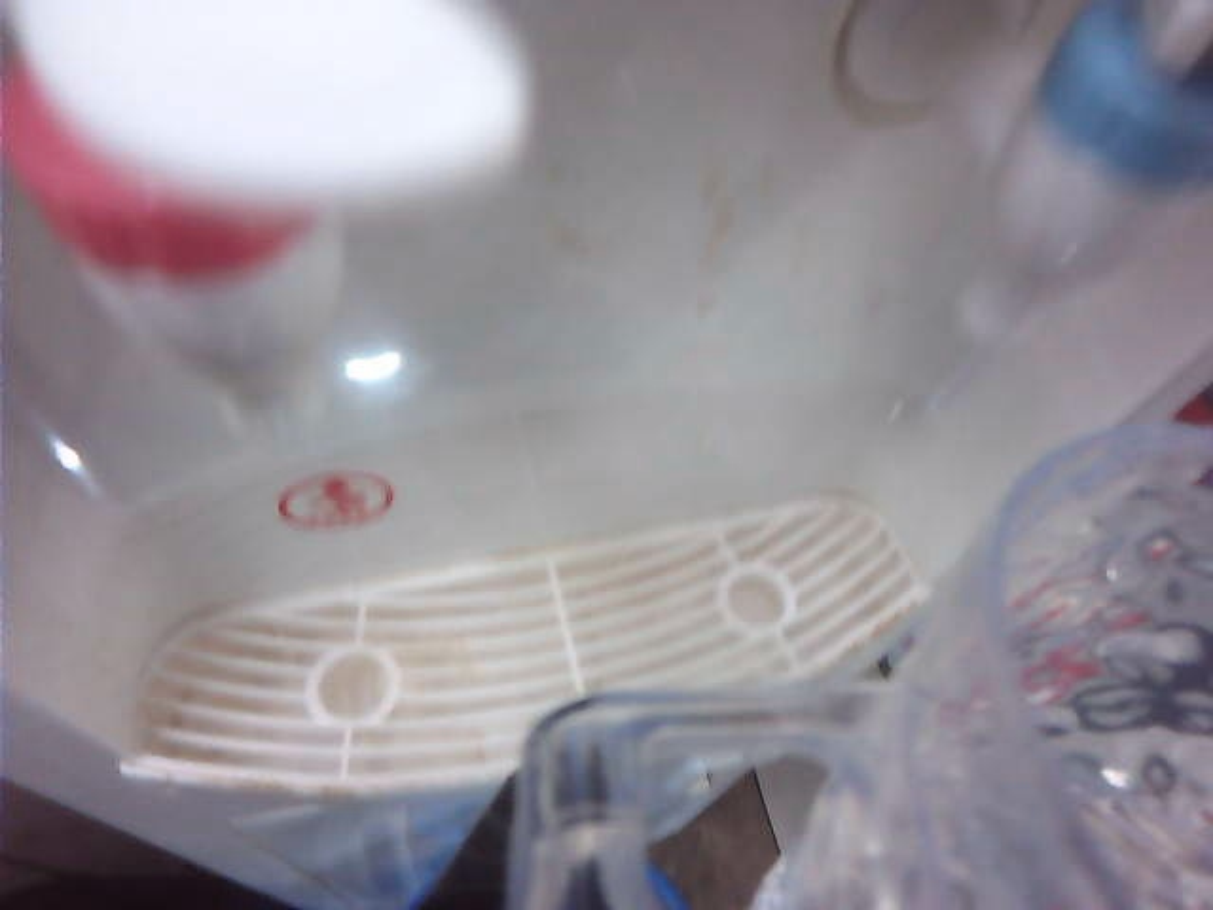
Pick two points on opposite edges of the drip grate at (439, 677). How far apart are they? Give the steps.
Physical size ≈ 22.7 cm
Edges: (140, 732), (922, 590)
Size in pixels = √((922 - 140)² + (732 - 590)²) = 795 px
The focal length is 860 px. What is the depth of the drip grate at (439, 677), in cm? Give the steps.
Depth = focal length · physical size / size in pixels = 860 · 22.7 / 795 = 24.6 cm
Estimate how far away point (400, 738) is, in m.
0.236
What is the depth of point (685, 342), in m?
0.191
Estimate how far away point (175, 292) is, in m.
0.074
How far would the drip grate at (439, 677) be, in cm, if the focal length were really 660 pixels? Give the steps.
Depth = focal length · physical size / size in pixels = 660 · 22.7 / 795 = 18.8 cm
